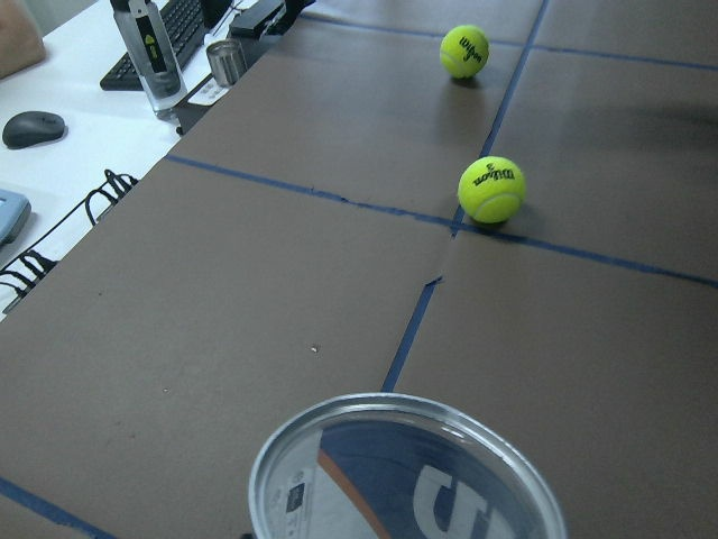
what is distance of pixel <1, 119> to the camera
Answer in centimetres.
94.4cm
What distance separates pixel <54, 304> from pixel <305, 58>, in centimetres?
52.8cm
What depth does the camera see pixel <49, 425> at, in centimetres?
45.0cm
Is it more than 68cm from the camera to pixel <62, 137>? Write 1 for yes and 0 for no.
1
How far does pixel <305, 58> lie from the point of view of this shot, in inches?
32.8in
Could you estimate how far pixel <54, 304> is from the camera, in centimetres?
53.8cm
